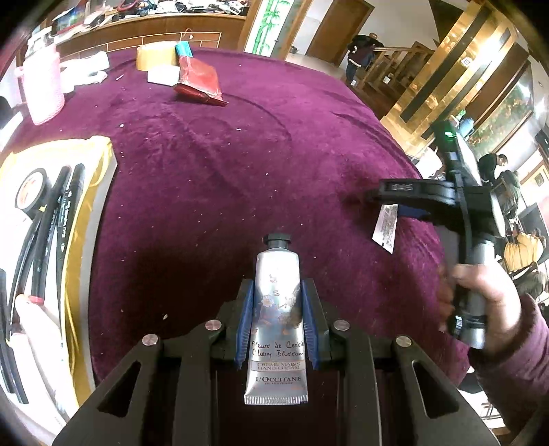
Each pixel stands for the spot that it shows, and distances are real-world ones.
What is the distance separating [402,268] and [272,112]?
12.05 inches

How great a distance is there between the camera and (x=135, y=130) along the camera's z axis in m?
0.202

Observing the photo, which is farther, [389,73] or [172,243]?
[389,73]

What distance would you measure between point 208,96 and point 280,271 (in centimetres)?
27.9

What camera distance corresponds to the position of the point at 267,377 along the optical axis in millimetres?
84

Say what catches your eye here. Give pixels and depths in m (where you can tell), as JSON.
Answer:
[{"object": "pink cup", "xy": [43, 91]}, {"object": "tape roll", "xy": [154, 57]}, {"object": "red pouch", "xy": [201, 82], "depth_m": 0.249}, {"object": "purple velvet table", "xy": [206, 172], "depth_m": 0.207}, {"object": "white tube", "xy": [386, 228], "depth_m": 0.260}, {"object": "silver hand cream tube", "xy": [278, 319], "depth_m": 0.100}]

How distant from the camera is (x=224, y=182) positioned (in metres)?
0.209

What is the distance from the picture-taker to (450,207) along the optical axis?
0.130 metres

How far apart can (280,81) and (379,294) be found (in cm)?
46.2

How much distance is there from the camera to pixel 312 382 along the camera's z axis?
0.143 metres

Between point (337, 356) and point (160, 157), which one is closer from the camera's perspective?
point (337, 356)

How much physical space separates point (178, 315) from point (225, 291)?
43mm

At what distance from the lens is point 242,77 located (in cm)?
35.0

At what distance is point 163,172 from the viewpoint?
19.0cm

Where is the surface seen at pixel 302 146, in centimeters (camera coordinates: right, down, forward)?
(3.9, -12.4, 28.5)

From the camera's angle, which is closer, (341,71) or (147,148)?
(147,148)

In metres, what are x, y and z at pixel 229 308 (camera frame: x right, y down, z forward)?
(-0.021, 0.035, 0.090)

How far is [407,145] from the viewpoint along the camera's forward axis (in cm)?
173.8
